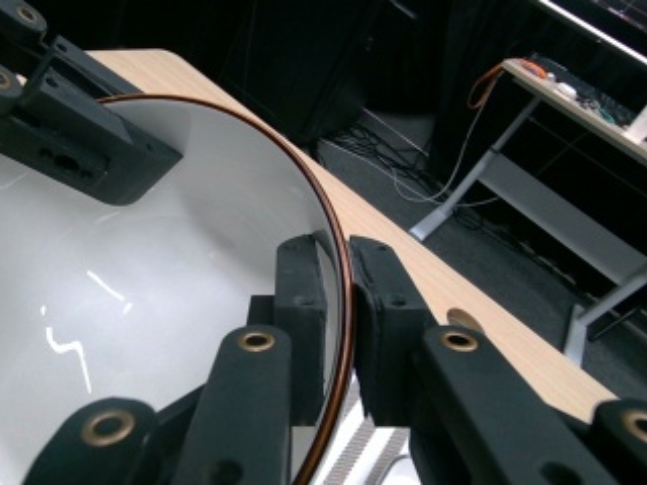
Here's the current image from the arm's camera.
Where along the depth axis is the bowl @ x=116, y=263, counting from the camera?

Estimated at 132 millimeters.

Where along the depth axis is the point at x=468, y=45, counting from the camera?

Estimated at 1978 millimeters.

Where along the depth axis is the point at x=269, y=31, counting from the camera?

Estimated at 1608 millimeters.

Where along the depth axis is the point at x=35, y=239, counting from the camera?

Estimated at 113 millimeters.

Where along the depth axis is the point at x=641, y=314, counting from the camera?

Estimated at 2247 millimeters.

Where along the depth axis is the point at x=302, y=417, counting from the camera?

Estimated at 72 millimeters.

